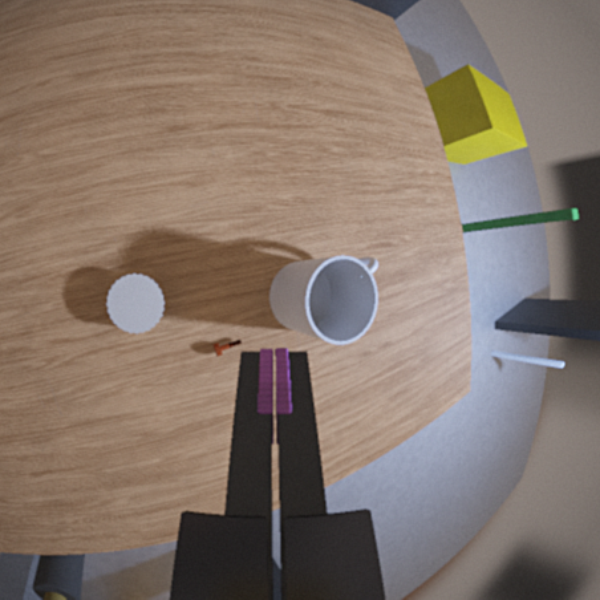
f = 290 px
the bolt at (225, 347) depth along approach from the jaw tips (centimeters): 15
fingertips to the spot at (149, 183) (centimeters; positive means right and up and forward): -14, +4, +22
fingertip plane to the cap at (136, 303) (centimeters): 13
